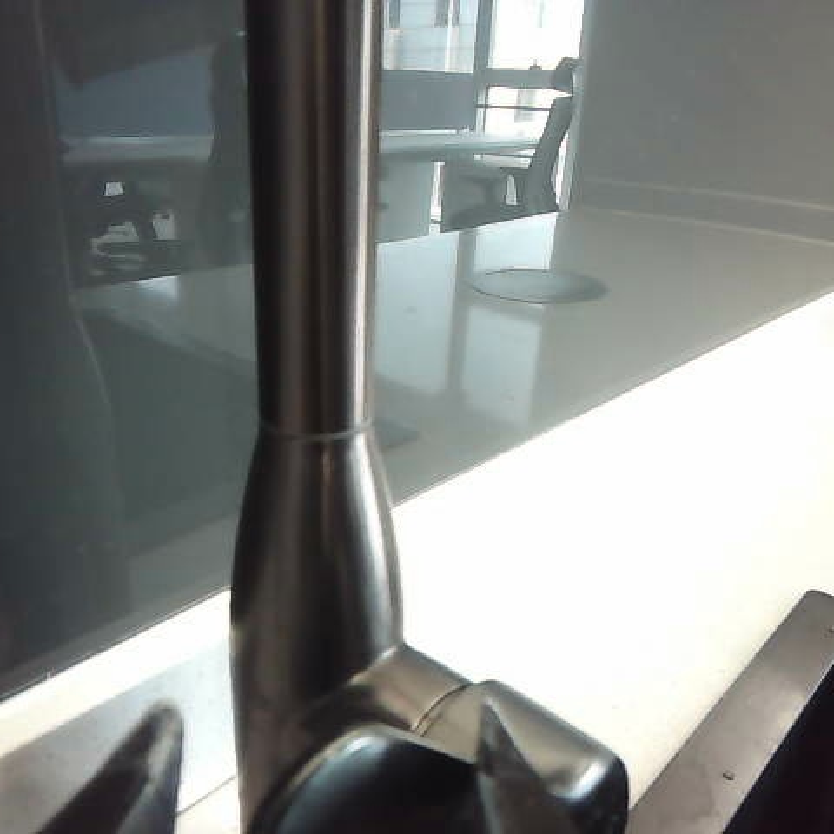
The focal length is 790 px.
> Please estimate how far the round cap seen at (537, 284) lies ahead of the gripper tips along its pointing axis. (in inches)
10.8 inches
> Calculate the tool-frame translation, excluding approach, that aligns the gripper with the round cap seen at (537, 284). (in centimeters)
6.7 centimeters right / 3.9 centimeters down
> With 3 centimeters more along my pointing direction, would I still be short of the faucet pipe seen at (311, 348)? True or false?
true
